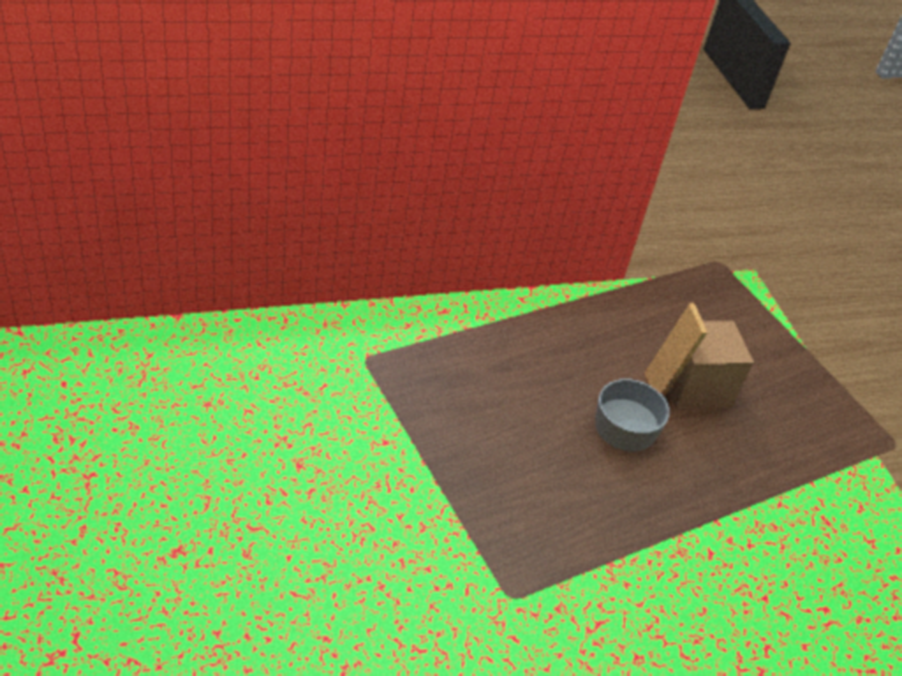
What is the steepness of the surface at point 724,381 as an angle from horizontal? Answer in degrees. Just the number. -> 90
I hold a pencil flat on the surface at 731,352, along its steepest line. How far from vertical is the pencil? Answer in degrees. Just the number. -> 89
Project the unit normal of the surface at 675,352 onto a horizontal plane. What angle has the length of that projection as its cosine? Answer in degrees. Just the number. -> 11
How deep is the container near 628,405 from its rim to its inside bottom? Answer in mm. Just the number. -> 27
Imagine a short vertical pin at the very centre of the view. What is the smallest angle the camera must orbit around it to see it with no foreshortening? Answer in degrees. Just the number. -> 44
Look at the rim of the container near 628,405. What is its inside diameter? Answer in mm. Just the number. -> 69
